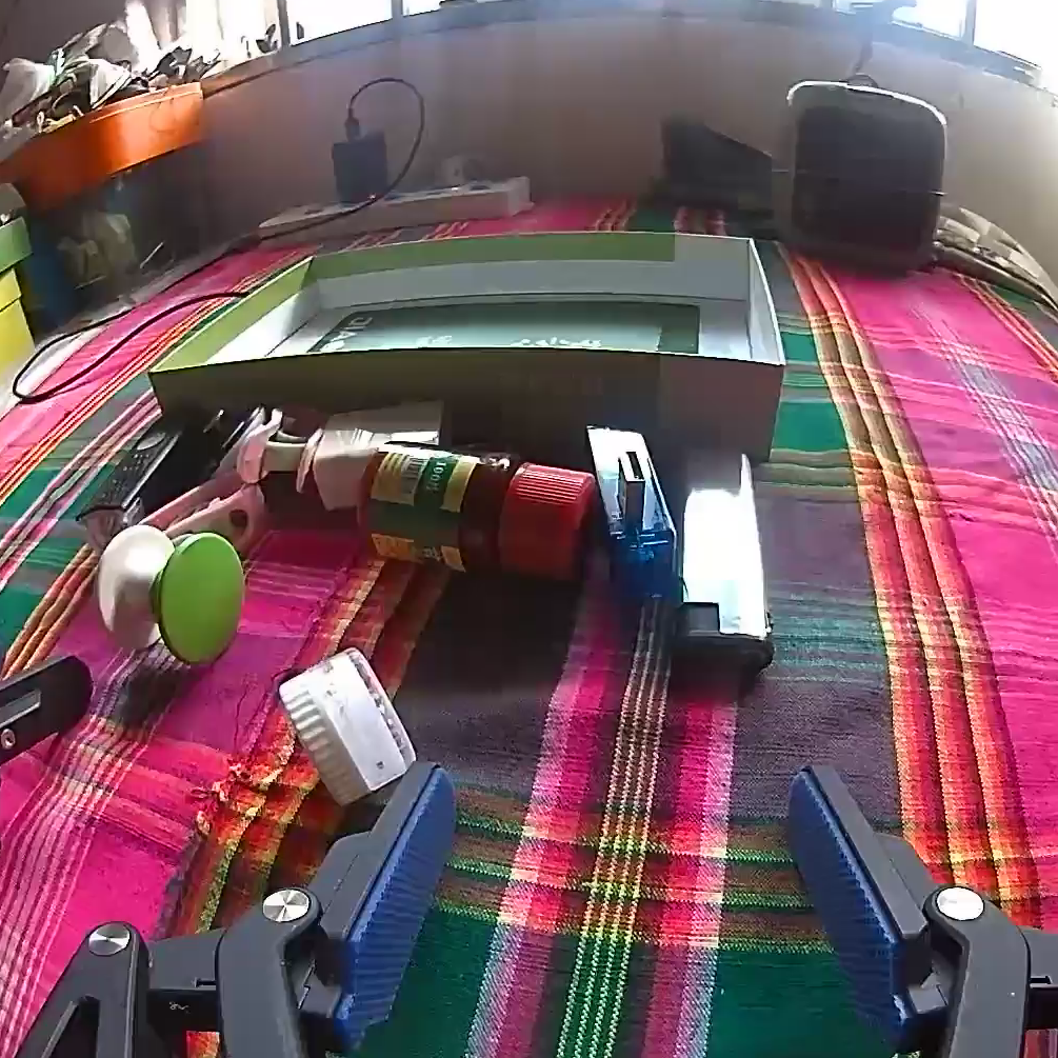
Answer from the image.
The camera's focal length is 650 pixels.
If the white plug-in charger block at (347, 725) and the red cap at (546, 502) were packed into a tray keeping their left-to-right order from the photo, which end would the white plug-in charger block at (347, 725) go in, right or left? Left
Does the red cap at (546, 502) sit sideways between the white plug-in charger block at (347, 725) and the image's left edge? No
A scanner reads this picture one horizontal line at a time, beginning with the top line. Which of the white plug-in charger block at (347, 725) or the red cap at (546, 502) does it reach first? The red cap
